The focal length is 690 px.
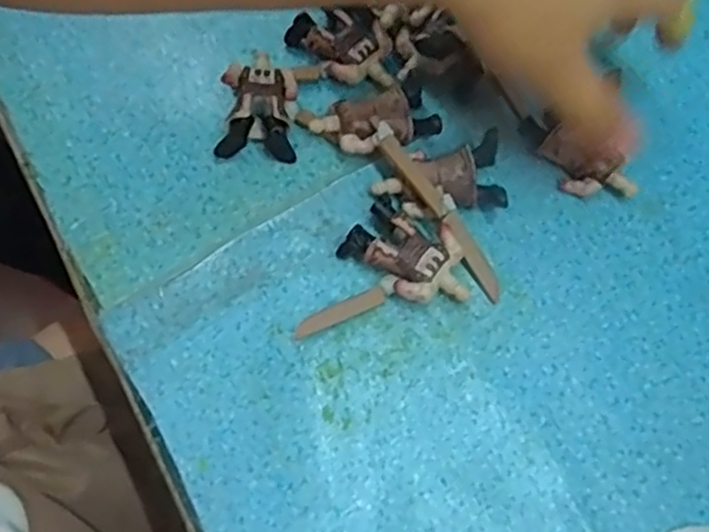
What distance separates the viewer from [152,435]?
293mm

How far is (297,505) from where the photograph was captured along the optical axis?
0.925 ft

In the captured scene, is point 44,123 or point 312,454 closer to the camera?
point 312,454

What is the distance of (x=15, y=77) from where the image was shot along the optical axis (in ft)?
1.174

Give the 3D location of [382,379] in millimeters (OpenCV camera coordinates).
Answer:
(13, 50, 304)

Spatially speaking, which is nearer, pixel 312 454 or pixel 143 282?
pixel 312 454

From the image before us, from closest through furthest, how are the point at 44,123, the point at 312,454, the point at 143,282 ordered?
1. the point at 312,454
2. the point at 143,282
3. the point at 44,123

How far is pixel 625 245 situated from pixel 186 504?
0.758 ft

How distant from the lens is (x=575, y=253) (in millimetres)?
330

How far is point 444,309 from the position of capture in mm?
318

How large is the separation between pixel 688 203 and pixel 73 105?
313mm

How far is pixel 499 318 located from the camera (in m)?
0.316

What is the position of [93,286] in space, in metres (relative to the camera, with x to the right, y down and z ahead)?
(-0.119, 0.010, 0.317)

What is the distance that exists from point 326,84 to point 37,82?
0.149 meters

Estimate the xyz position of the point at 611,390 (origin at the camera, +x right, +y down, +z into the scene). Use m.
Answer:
(0.113, 0.055, 0.305)

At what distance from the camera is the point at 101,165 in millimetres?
341

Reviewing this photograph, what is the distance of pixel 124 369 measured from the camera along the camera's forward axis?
302 mm

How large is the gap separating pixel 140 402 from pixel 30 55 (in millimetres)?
196

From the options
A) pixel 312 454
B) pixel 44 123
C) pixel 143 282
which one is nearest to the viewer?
pixel 312 454

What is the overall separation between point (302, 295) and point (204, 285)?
0.150ft

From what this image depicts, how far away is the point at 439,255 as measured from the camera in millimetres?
309

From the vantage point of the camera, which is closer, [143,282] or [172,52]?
[143,282]

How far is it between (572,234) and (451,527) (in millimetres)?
148
